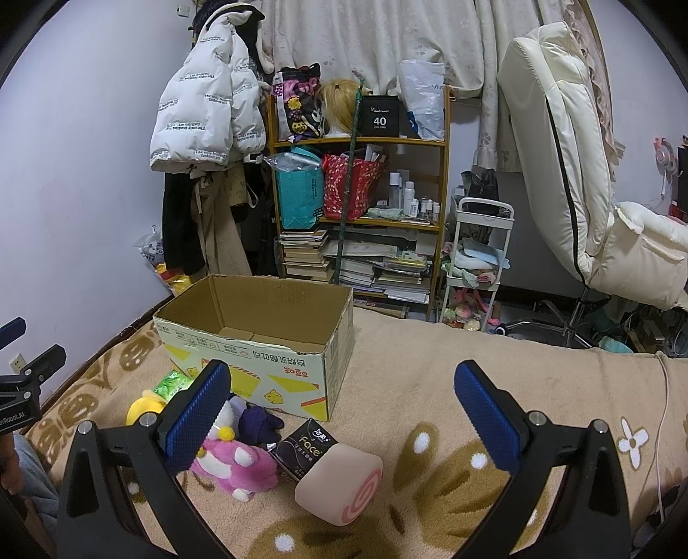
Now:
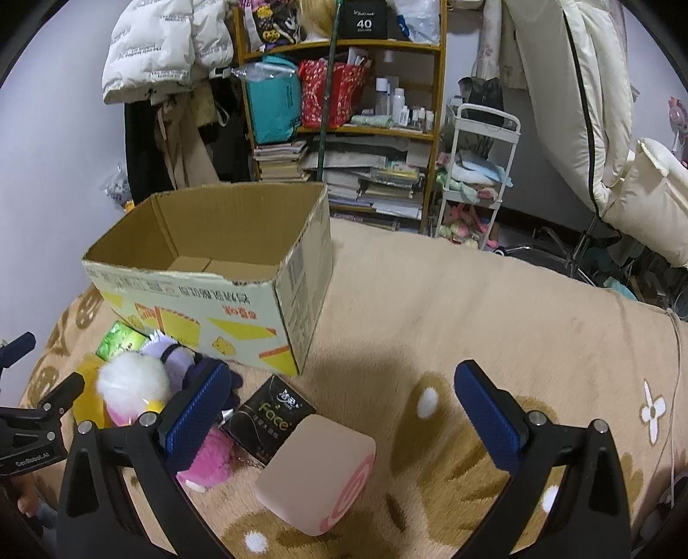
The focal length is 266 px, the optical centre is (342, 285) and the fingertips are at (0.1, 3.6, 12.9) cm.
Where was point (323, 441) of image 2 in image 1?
[344, 458]
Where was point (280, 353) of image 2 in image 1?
[318, 402]
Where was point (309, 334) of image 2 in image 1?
[336, 393]
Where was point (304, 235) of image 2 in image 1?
[339, 325]
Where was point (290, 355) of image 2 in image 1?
[324, 404]
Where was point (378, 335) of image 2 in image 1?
[386, 395]
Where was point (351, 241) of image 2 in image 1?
[367, 327]
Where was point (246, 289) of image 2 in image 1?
[305, 357]
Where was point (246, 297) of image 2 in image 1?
[303, 362]
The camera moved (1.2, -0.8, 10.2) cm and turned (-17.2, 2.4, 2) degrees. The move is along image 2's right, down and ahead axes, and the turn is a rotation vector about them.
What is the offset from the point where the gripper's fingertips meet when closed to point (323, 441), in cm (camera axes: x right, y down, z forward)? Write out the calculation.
Same point in image 1: (344, 458)
Lens distortion: too large to triangulate
Estimated depth: about 15.1 cm
Right of the camera: about -1.2 cm
Down from the camera: about 10.1 cm
From the fingertips = (right, down, depth) - fingertips = (-1.2, 10.1, 15.1) - (0.1, 3.6, 12.9) = (-1.3, 6.5, 2.2) cm
Between the fingers? no
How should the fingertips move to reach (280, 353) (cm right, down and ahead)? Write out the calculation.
Same point in image 1: (318, 402)
Lens distortion: too large to triangulate
Estimated depth: about 19.7 cm
Right of the camera: about -4.8 cm
Down from the camera: about 5.3 cm
From the fingertips = (right, down, depth) - fingertips = (-4.8, 5.3, 19.7) - (0.1, 3.6, 12.9) = (-4.9, 1.7, 6.8) cm
Between the fingers? no
